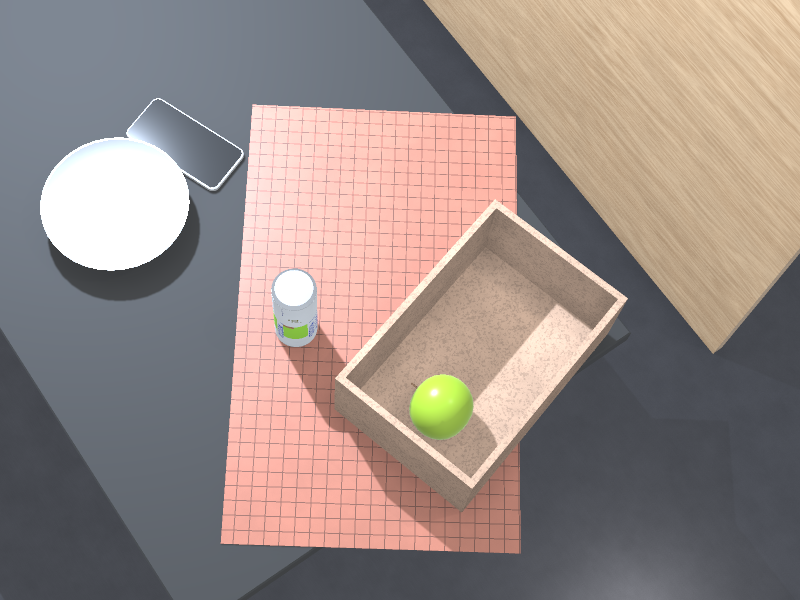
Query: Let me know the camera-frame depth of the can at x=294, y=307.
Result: Around 5.0 ft.
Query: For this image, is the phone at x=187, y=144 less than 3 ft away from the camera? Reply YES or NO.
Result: NO
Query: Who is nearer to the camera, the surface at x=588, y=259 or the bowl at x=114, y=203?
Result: the bowl at x=114, y=203
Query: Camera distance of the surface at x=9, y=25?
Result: The camera is 5.9 ft from the surface at x=9, y=25.
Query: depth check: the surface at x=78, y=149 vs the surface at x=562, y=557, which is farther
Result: That would be the surface at x=562, y=557.
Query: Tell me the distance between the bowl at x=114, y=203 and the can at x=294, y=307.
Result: About 1.1 ft apart.
